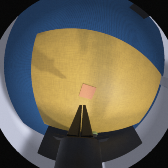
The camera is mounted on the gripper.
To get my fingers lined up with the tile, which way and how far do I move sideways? Roughly 0.7 inches to the right.
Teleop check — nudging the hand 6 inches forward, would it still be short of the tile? no
